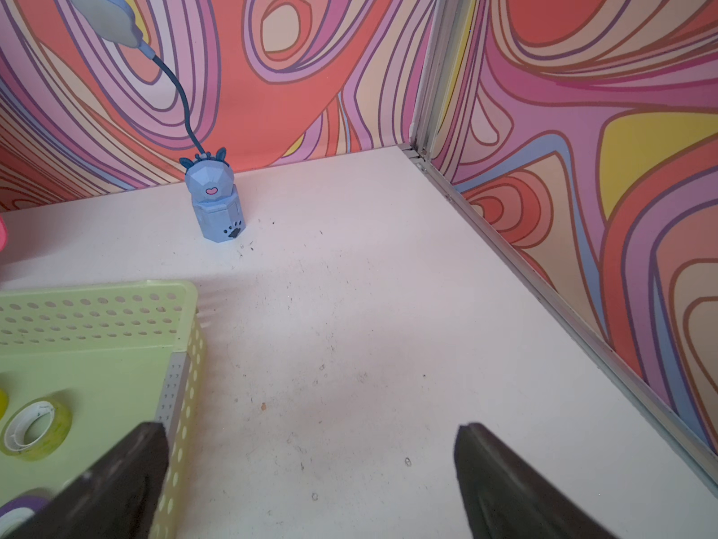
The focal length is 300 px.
Operator: Which is the more distant of point column 206, row 260 and point column 295, row 511? Answer in a sentence.
Robot: Point column 206, row 260 is the farther one.
Operator: From the camera, how far is point column 479, row 153 (cm)? Roughly is fine. Answer in a sentence.
Robot: The depth is 53 cm.
Operator: If you measured from the camera, would point column 315, row 341 or point column 346, row 242 be closer? Tell me briefly.
Robot: Going with point column 315, row 341.
